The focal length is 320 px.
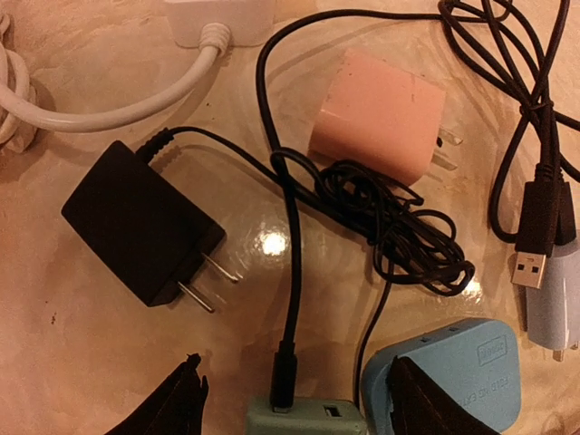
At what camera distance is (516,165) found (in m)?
0.131

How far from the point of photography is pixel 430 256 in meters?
0.110

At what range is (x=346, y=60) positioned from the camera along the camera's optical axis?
106mm

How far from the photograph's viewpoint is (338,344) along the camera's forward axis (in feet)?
0.371

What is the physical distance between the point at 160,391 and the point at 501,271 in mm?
140

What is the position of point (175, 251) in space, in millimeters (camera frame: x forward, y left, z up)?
(92, 35, -10)

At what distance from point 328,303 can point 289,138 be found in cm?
6.7

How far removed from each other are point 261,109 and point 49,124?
84 mm

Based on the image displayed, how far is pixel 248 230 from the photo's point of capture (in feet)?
0.394

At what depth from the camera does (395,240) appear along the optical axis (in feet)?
0.354

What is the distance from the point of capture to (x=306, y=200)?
4.42 inches

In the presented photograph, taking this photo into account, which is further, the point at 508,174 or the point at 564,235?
the point at 508,174

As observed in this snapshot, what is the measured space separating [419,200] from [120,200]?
0.104 meters

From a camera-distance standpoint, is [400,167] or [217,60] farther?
[217,60]

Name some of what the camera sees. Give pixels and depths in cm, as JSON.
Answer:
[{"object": "blue adapter", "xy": [472, 359], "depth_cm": 9.8}, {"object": "pale green plug", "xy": [308, 420], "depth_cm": 8.7}]

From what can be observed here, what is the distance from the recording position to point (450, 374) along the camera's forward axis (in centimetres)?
9.6

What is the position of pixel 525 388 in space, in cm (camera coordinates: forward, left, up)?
(11.0, -11.3, -8.2)
